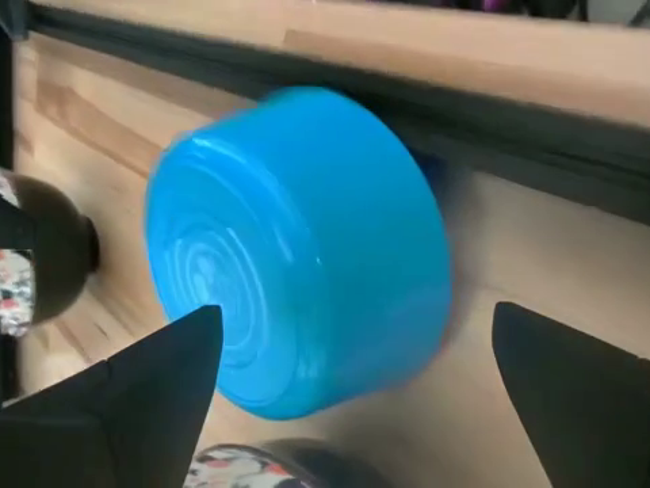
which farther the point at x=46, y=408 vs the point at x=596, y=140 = The point at x=596, y=140
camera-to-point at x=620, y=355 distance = 7.6 cm
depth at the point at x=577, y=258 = 12.2 cm
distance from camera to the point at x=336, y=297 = 11.0 cm
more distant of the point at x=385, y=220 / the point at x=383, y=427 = The point at x=383, y=427
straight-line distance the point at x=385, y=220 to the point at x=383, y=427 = 9.6 cm
